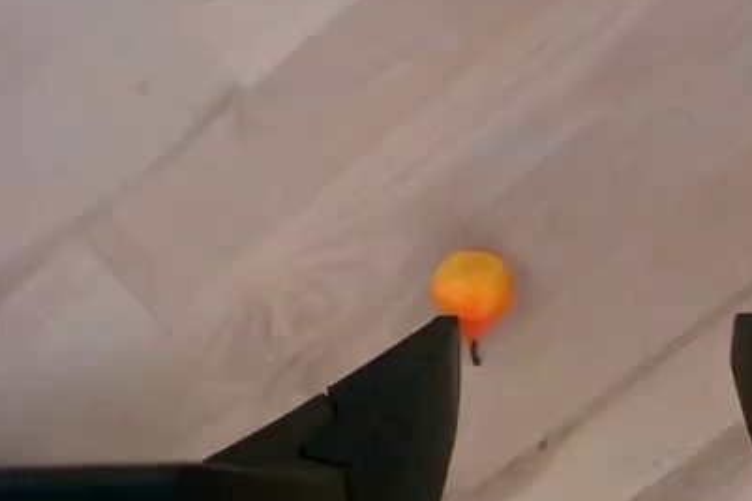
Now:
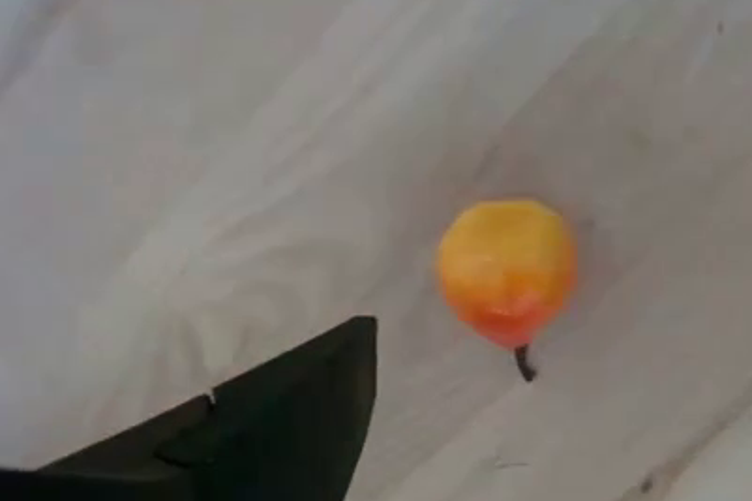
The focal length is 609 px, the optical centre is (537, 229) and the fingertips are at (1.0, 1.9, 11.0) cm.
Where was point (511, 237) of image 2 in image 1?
[477, 273]
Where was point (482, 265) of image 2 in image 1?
[458, 288]
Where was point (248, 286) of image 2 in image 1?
[307, 284]
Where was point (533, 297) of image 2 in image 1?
[486, 310]
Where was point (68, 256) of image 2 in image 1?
[198, 254]
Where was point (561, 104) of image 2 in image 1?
[517, 198]
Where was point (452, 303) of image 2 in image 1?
[438, 307]
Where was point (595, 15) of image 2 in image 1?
[552, 143]
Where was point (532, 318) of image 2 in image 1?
[484, 324]
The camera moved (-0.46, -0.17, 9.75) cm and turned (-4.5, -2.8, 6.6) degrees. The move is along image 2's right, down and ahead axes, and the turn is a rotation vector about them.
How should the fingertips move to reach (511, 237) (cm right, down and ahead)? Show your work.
Same point in image 1: (477, 273)
Lens distortion: small
Without the rotation = (477, 273) rotated by (4.5, 2.8, -6.6) degrees = (510, 230)
Parallax in y = 230 - 237 = -7 px, too small to triangulate
Estimated depth ≈ 12.9 cm
Right of the camera = (x - centre x) · depth / focal length = (511 - 537) · 12.9 / 609 = -0.6 cm
Down from the camera = (y - centre y) · depth / focal length = (237 - 229) · 12.9 / 609 = 0.2 cm
Offset = (right, down, depth) - fingertips = (-0.6, 0.2, 12.9) - (1.0, 1.9, 11.0) = (-1.6, -1.7, 1.9) cm
Between the fingers? no
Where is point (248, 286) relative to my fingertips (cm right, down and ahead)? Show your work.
Same point in image 1: (307, 284)
Lens distortion: small
Without the rotation = (307, 284) rotated by (4.5, 2.8, -6.6) degrees = (346, 259)
Parallax in x = 346 - 248 = 98 px
Pixels from centre = 346 - 537 = -191 px
Depth = (focal length · move right - pixels from centre · move ahead) / parallax = (609 · (-0.46) - (-191) · 9.75) / 98 = (-280.14 - (-1862.25)) / 98 = 1582.11 / 98 = 16.1 cm
Right of the camera = (x - centre x) · depth / focal length = (248 - 537) · 16.1 / 609 = -7.6 cm
Down from the camera = (y - centre y) · depth / focal length = (286 - 229) · 16.1 / 609 = 1.5 cm
Offset = (right, down, depth) - fingertips = (-7.6, 1.5, 16.1) - (1.0, 1.9, 11.0) = (-8.6, -0.4, 5.1) cm
Between the fingers? no
